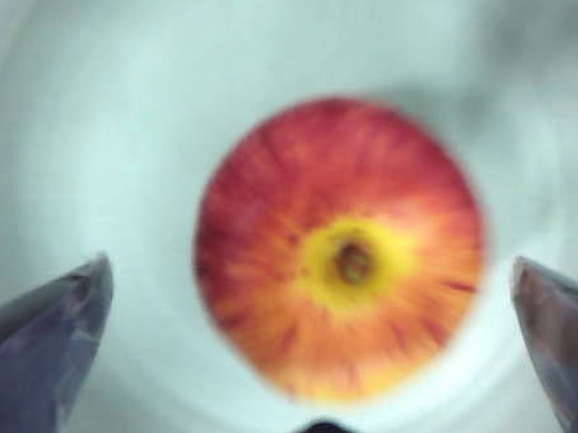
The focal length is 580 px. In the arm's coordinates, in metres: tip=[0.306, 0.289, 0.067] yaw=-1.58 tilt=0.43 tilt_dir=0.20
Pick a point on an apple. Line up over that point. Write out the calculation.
Apple: pixel (339, 247)
Going straight down, the gripper lands at: (315, 273)
Offset right in the picture ≈ 0.007 m
Offset up in the picture ≈ 0.007 m
Picture right, in the arm's axes = (cos(yaw), sin(yaw)) = (cos(-1.58), sin(-1.58)) = (-0.009, -1.000)
Picture up, in the arm's axes = (-sin(yaw), cos(yaw)) = (1.000, -0.009)
Move = offset right × picture right + offset up × picture up = 0.007 × (-0.009, -1.000) + 0.007 × (1.000, -0.009) = (0.007, -0.007) m
Goal = tip + move = (0.306, 0.289) + (0.007, -0.007) = (0.313, 0.282) m
Length of the move = √(0.007² + (-0.007)²) = 0.010 m
Already lined up (within 0.02 m)? 0.010 < 0.02, so yes
